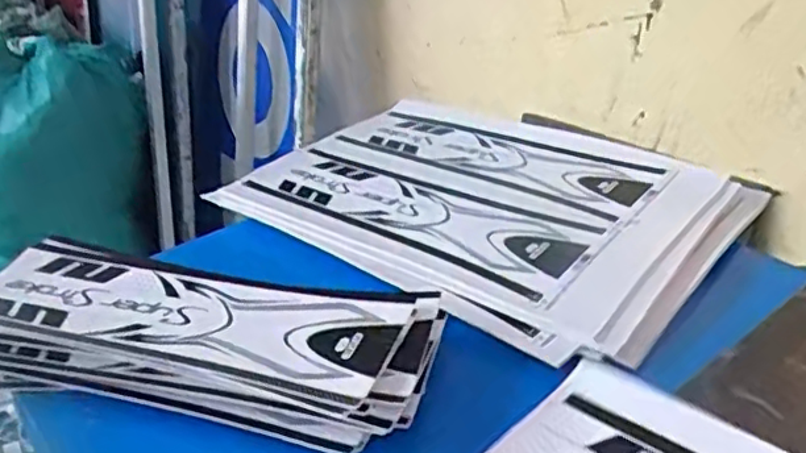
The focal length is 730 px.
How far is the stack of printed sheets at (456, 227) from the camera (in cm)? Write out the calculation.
Edges: (217, 188), (661, 336)
Physical size ≈ 36.4 cm
Size in the image = √((661 − 217)² + (336 − 188)²) = 468 px
Distance from the camera = focal length × physical size ÷ size in the image = 730 × 36.4 ÷ 468 = 56.8 cm
